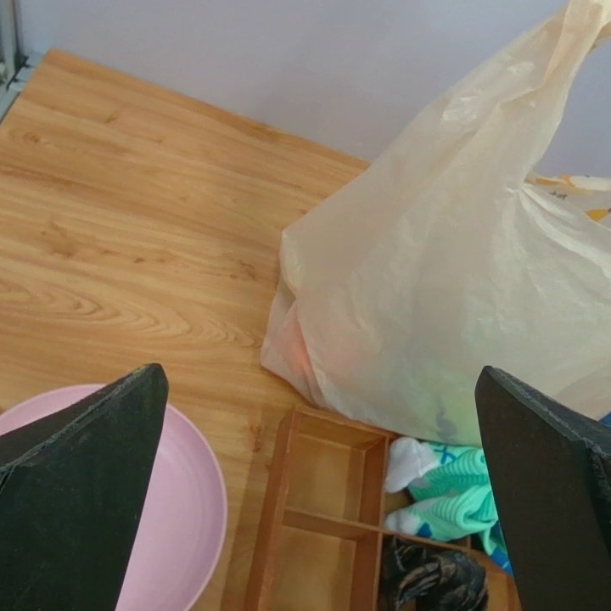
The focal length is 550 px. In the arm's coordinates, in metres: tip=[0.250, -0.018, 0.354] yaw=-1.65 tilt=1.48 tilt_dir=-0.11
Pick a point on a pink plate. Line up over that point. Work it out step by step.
Pink plate: at (182, 523)
Spot straight below the gripper: (165, 573)
Gap right in the image: about 0.007 m
Gap up in the image: about 0.037 m
Image right, in the arm's axes = (cos(yaw), sin(yaw)) = (cos(-1.65), sin(-1.65)) = (-0.079, -0.997)
Image up, in the arm's axes = (-sin(yaw), cos(yaw)) = (0.997, -0.079)
Move = gap right * image right + gap up * image up = 0.007 * (-0.079, -0.997) + 0.037 * (0.997, -0.079) = (0.036, -0.010) m
Goal = tip + move = (0.250, -0.018) + (0.036, -0.010) = (0.286, -0.028) m
Distance to move = sqrt(0.036^2 + (-0.010)^2) = 0.037 m
Lined up before moving (within 0.02 m)? 0.037 >= 0.02, so no
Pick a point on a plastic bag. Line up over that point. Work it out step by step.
Plastic bag: at (469, 264)
Spot straight below the gripper: (165, 573)
Gap right in the image: about 0.140 m
Gap up in the image: about 0.164 m
Image right, in the arm's axes = (cos(yaw), sin(yaw)) = (cos(-1.65), sin(-1.65)) = (-0.079, -0.997)
Image up, in the arm's axes = (-sin(yaw), cos(yaw)) = (0.997, -0.079)
Move = gap right * image right + gap up * image up = 0.140 * (-0.079, -0.997) + 0.164 * (0.997, -0.079) = (0.152, -0.153) m
Goal = tip + move = (0.250, -0.018) + (0.152, -0.153) = (0.402, -0.171) m
Distance to move = sqrt(0.152^2 + (-0.153)^2) = 0.216 m
Lined up before moving (within 0.02 m)? 0.216 >= 0.02, so no
